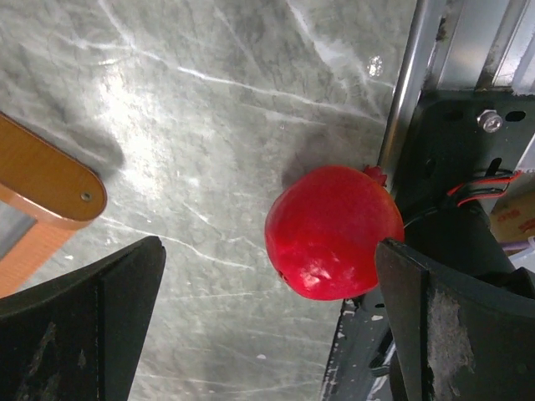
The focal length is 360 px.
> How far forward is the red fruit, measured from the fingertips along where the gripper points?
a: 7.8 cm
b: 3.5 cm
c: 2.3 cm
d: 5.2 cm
c: 2.3 cm
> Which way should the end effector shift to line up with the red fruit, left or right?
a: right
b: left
a: right
